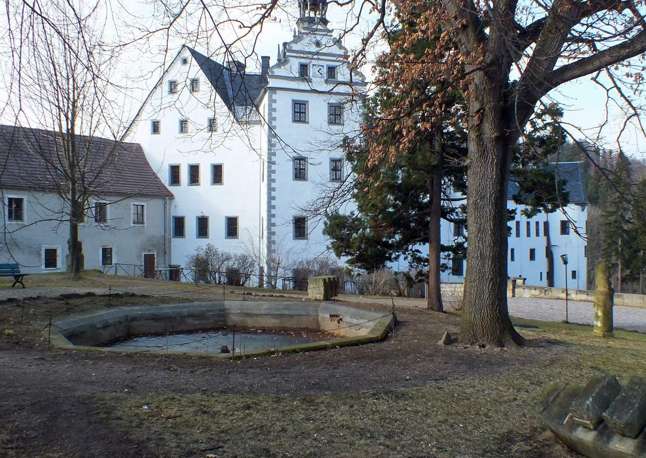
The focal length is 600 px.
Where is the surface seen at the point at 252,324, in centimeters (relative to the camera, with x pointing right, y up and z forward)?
(-145, -199, 1258)

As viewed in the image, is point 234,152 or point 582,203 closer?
point 234,152

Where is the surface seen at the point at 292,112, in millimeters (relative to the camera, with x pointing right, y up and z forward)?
(-1815, 7127, 36597)

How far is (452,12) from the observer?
29.0 ft

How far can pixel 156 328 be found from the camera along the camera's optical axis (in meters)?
12.0

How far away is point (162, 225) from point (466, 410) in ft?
116

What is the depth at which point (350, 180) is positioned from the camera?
12.5m

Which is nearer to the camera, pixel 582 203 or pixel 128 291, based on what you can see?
pixel 128 291

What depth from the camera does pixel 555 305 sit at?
25.2m

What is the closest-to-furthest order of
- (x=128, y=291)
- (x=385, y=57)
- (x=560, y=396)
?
1. (x=560, y=396)
2. (x=385, y=57)
3. (x=128, y=291)

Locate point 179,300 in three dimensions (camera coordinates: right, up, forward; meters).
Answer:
(-3.27, -1.64, 13.93)

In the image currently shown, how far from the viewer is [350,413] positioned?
5.15m

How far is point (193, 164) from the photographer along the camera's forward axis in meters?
39.8

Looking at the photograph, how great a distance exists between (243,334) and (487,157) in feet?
19.2

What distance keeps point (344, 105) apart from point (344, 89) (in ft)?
55.5

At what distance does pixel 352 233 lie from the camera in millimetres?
15952

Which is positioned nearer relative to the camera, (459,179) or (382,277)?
(459,179)

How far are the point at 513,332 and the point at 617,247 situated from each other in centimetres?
4165

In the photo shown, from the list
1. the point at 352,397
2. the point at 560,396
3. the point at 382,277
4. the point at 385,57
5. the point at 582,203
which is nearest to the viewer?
the point at 560,396

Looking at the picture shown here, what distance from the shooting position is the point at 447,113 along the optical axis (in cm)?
1315

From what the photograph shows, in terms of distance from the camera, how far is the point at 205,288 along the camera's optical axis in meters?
18.8

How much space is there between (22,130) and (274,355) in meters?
4.01

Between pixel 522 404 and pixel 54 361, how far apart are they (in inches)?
213
